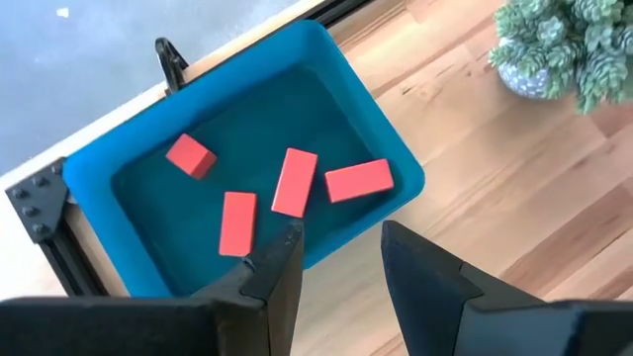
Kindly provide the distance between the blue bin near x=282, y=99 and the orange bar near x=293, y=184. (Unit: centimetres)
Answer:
Approximately 10.0 cm
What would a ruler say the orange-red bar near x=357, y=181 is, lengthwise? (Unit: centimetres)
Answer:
Approximately 6.0 cm
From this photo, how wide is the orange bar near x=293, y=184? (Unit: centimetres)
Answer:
Approximately 2.9 cm
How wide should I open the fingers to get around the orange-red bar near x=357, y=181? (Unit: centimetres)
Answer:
Approximately 2.8 cm
